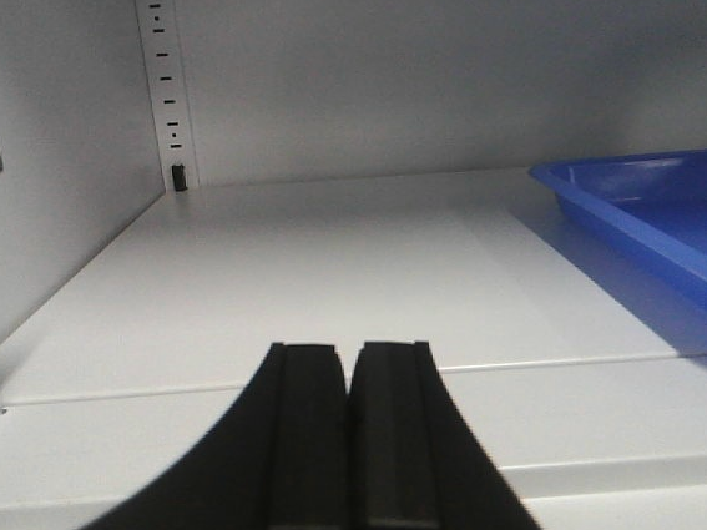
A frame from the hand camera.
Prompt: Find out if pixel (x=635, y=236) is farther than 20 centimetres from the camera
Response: Yes.

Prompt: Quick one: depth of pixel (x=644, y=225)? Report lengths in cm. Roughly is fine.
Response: Estimated at 29 centimetres.

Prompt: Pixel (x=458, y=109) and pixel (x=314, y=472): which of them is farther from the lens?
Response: Pixel (x=458, y=109) sits farther back.

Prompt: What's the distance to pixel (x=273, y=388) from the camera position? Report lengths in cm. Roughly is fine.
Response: Estimated at 10 centimetres.

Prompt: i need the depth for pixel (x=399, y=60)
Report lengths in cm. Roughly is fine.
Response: Around 54 centimetres.

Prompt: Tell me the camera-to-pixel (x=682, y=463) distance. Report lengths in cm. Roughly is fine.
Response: Maybe 19 centimetres.

